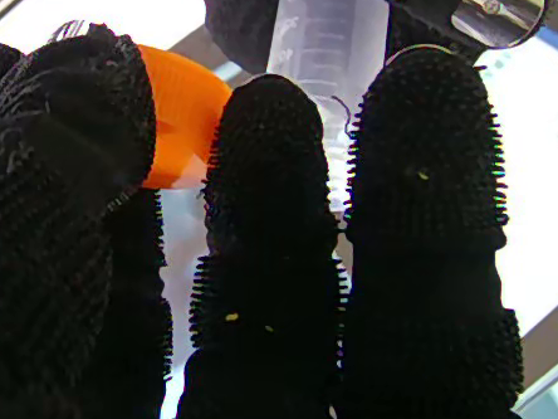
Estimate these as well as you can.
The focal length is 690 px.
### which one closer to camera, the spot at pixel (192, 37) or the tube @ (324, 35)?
tube @ (324, 35)

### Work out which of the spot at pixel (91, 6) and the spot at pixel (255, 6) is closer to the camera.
spot at pixel (255, 6)

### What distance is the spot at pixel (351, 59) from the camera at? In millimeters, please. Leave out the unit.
165

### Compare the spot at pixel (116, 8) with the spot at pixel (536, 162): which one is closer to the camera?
spot at pixel (536, 162)

